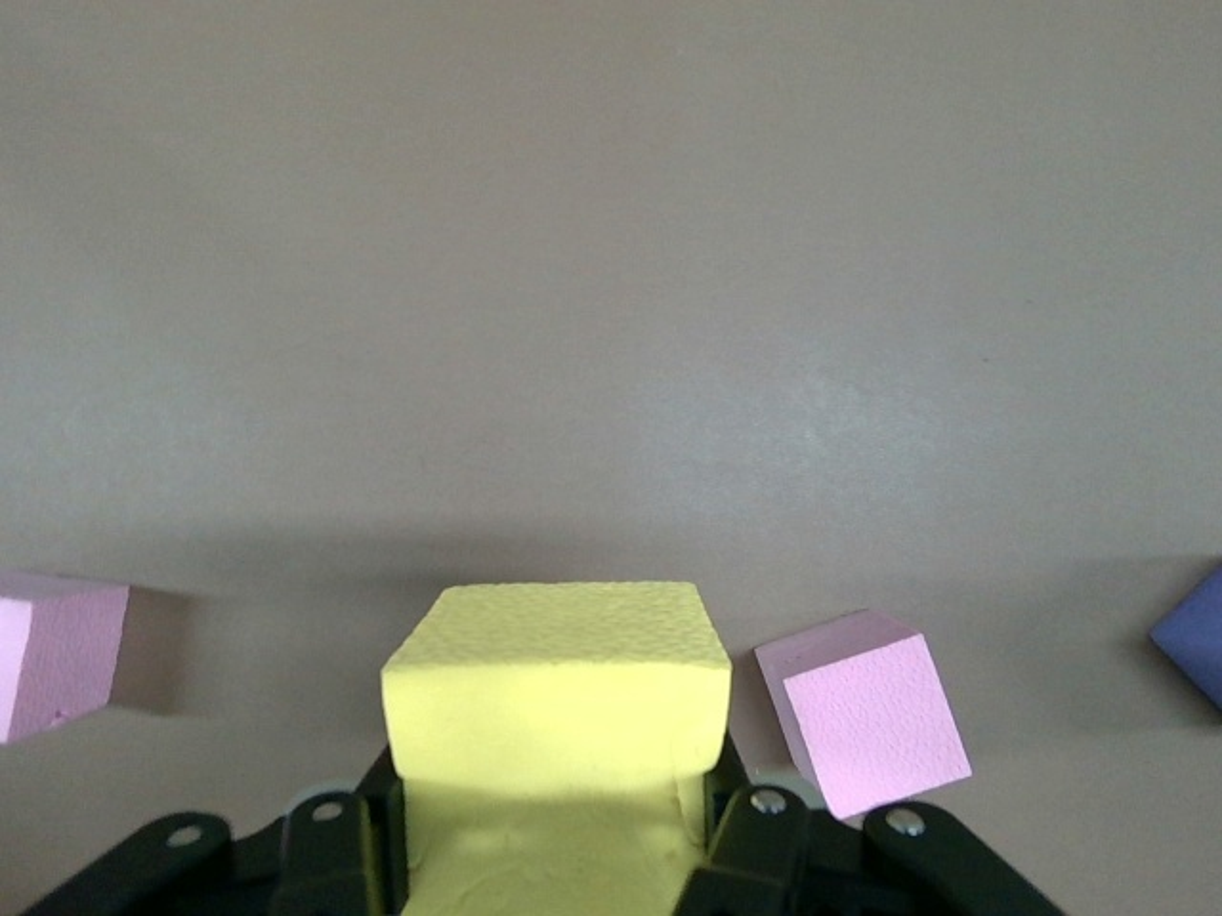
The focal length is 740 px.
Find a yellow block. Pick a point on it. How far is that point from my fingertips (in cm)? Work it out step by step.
Where the fingertips would meet: at (566, 730), depth ≈ 16.4 cm
Yellow block: at (558, 710), depth ≈ 12.0 cm
Forward = object depth - fingertip depth = 12.0 - 16.4 = -4.4 cm
Right of the fingertips ≈ 0.2 cm
Down from the fingertips ≈ -1.9 cm
Total distance = sqrt(forward^2 + right^2 + down^2) = sqrt((-4.4)^2 + 0.2^2 + (-1.9)^2) = 4.8 cm
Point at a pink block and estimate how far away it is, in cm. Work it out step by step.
Location: (62, 624)
Opposite edges: (64, 579), (64, 720)
Size in pixels = 720 - 579 = 141 px
Physical size ≈ 6.4 cm
Depth = focal length * physical size / size in pixels = 740 * 6.4 / 141 = 33.6 cm
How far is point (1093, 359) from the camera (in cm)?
36.1
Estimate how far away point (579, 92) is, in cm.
37.3
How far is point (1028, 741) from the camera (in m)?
0.353
